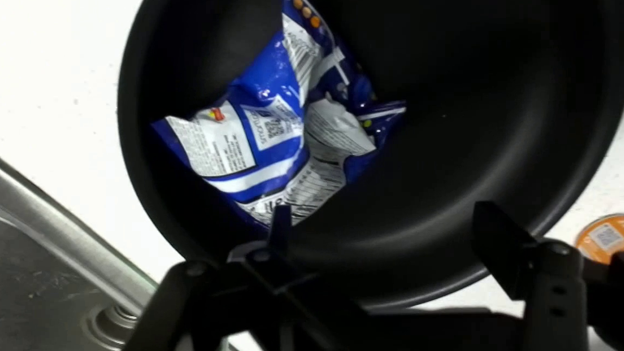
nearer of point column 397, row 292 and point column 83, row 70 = point column 83, row 70
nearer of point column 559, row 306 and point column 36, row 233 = point column 559, row 306
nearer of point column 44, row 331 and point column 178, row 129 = point column 178, row 129
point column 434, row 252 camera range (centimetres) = 31.4
